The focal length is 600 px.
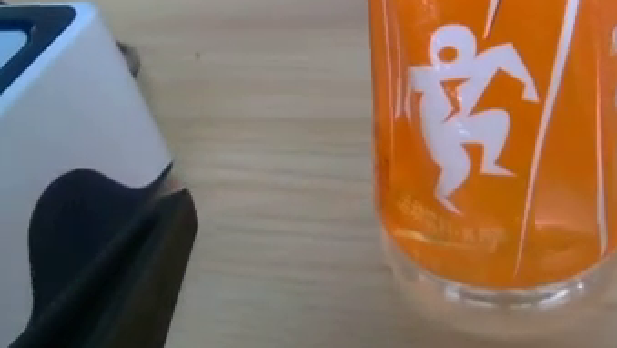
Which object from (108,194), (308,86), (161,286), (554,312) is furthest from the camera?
(308,86)

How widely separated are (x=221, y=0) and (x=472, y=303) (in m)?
0.318

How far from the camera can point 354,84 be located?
11.41 inches

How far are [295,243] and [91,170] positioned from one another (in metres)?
0.069

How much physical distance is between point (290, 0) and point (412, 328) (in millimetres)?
283

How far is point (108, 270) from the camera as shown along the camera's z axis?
3.89 inches

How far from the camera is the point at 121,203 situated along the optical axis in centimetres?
21.5

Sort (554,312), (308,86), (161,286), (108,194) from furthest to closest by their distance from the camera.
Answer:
(308,86)
(108,194)
(554,312)
(161,286)

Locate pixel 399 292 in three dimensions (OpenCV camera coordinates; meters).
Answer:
(0.028, 0.036, 0.176)

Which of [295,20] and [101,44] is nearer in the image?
[101,44]

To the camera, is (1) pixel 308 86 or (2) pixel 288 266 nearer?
(2) pixel 288 266

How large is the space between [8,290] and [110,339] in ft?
0.341

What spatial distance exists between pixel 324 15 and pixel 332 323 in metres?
0.239

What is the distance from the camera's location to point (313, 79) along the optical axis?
0.996 ft

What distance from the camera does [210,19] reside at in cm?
39.9

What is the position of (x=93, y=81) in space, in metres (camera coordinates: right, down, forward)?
(-0.067, -0.029, 0.203)

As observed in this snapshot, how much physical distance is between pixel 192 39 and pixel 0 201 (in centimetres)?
22.1

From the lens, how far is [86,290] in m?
0.093

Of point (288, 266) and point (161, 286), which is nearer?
point (161, 286)

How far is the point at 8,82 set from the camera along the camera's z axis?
18.3 cm

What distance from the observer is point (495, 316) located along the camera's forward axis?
160 millimetres

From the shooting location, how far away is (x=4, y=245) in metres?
0.173

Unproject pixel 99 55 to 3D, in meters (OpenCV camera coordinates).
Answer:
(-0.066, -0.037, 0.206)
